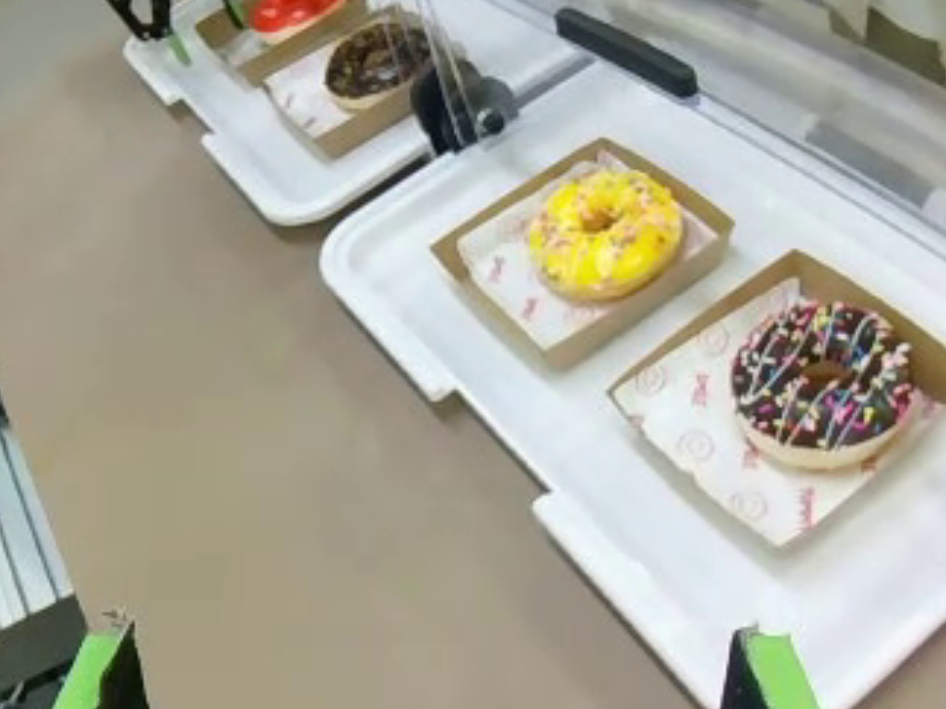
**Question:** What gripper opening do I need for the yellow donut at pixel (607,232) (millimetres)?
**Answer:** Close to 92 mm.

**Question:** Taking depth into account, what's the distance between the sprinkled donut at pixel (824,373) and the yellow donut at pixel (607,232) (millimetres)?
**Answer:** 169 mm or so.

